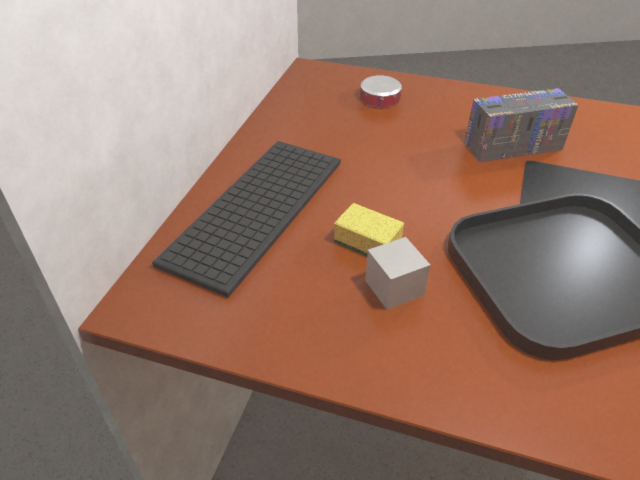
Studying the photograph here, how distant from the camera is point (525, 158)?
1004mm

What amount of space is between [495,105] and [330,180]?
0.32 m

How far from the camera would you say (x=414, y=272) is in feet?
2.34

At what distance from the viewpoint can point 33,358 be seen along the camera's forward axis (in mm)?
1625

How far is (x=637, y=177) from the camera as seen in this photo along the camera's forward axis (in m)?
0.96

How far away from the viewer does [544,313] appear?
72.9 centimetres

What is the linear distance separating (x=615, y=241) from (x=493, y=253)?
19.3cm

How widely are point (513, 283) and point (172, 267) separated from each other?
480mm

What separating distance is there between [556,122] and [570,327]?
426 mm

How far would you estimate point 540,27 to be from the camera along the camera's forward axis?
3182mm

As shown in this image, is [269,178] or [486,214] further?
[269,178]

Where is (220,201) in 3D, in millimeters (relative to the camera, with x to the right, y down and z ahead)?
(-160, -62, 883)

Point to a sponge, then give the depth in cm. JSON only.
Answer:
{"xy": [365, 229], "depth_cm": 79.9}

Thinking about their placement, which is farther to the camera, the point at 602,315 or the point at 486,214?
the point at 486,214

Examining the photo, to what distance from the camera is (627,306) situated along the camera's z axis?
739mm

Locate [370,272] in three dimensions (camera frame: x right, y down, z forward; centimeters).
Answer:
(6.9, 4.5, 75.4)

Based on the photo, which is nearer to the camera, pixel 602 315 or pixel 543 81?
pixel 602 315

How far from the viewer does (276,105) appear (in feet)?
3.75

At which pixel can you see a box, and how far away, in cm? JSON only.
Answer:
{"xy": [519, 124], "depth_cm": 95.8}
